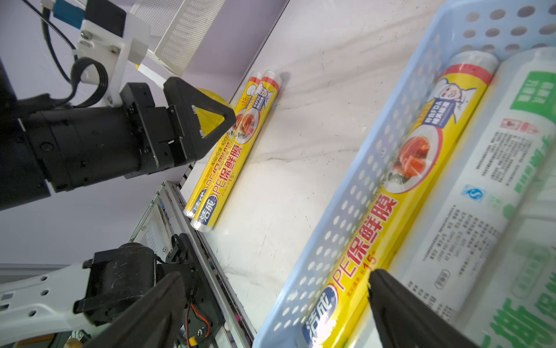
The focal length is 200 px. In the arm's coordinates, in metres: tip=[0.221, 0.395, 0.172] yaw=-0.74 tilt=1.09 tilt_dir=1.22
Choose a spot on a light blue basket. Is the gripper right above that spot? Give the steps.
Light blue basket: pixel (502, 27)
Where the gripper would land: (349, 284)
Offset right in the image ≈ 0.161 m
Offset up in the image ≈ 0.172 m
Image right, in the arm's axes = (cos(yaw), sin(yaw)) = (cos(-0.74), sin(-0.74)) = (0.738, -0.674)
Image up, in the arm's axes = (-sin(yaw), cos(yaw)) = (0.674, 0.738)
Move = offset right · image right + offset up · image up = 0.161 · (0.738, -0.674) + 0.172 · (0.674, 0.738) = (0.235, 0.018) m
Goal = tip + move = (0.221, 0.395) + (0.235, 0.018) = (0.456, 0.413) m
Length of the move = √(0.235² + 0.018²) = 0.236 m
Lined up (within 0.02 m)? 0.236 ≥ 0.02, so no
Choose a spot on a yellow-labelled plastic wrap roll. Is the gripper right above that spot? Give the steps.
Yellow-labelled plastic wrap roll: pixel (338, 308)
Where the gripper would land: (349, 284)
Offset right in the image ≈ -0.012 m
Offset up in the image ≈ -0.018 m
Image right, in the arm's axes = (cos(yaw), sin(yaw)) = (cos(-0.74), sin(-0.74)) = (0.738, -0.674)
Image up, in the arm's axes = (-sin(yaw), cos(yaw)) = (0.674, 0.738)
Move = offset right · image right + offset up · image up = -0.012 · (0.738, -0.674) + (-0.018) · (0.674, 0.738) = (-0.021, -0.005) m
Goal = tip + move = (0.221, 0.395) + (-0.021, -0.005) = (0.200, 0.390) m
Length of the move = √((-0.021)² + (-0.005)²) = 0.022 m
Lined up (within 0.02 m)? 0.022 ≥ 0.02, so no
